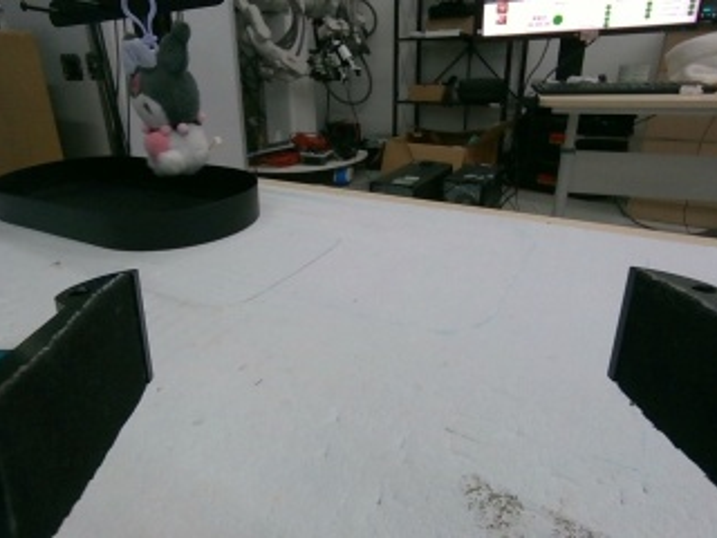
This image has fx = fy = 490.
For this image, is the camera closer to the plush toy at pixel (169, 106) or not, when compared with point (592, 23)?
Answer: Yes.
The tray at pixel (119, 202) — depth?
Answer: 0.483 m or so.
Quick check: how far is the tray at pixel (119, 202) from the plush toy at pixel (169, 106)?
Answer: I'd say 0.123 m.
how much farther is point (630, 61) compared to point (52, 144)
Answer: Looks like 0.772 m.
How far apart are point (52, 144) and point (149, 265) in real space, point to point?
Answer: About 1.807 m.
